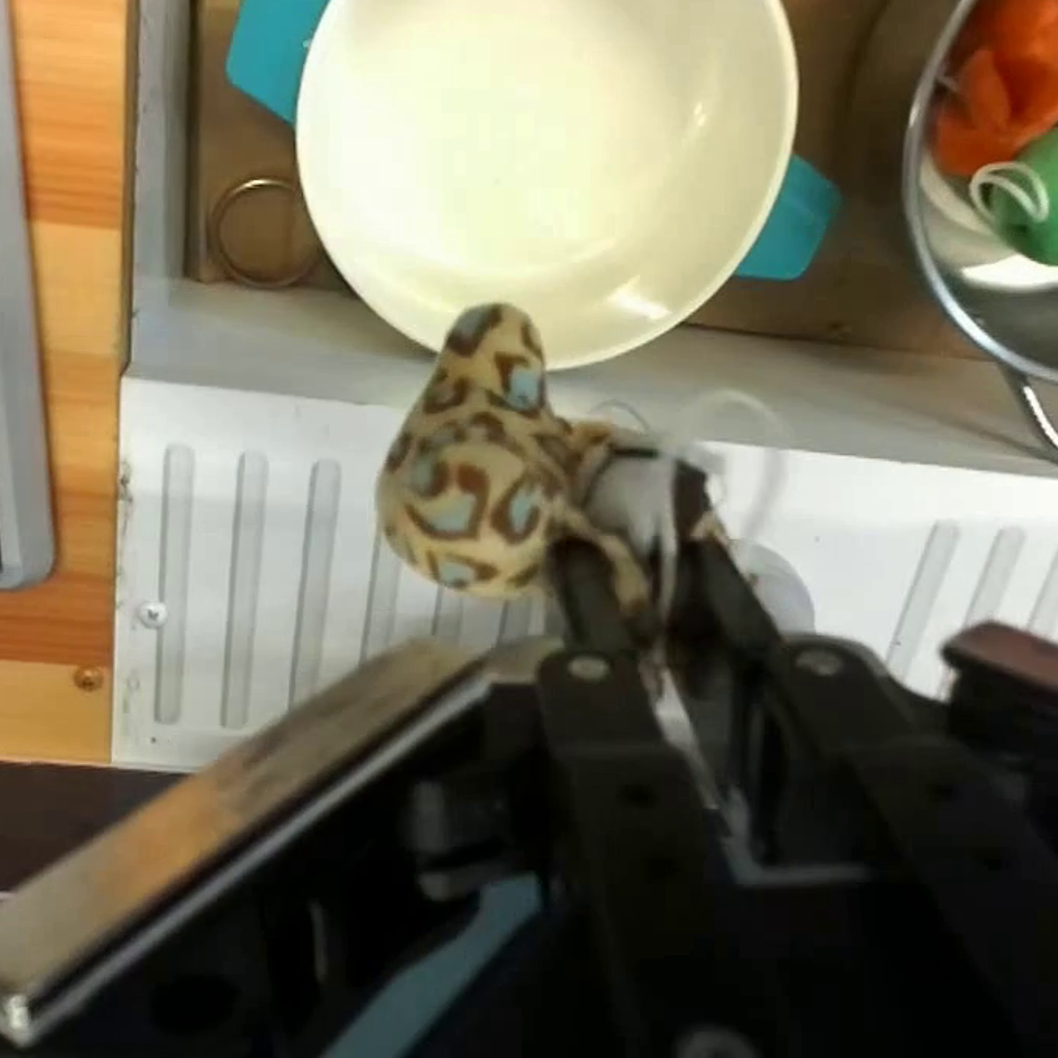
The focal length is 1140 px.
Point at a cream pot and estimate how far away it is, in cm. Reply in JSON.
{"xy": [546, 142], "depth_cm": 33.0}
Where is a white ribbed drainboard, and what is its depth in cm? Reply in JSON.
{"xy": [249, 563], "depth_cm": 29.4}
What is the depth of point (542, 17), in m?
0.315
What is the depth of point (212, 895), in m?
0.091
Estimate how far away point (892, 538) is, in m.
0.295
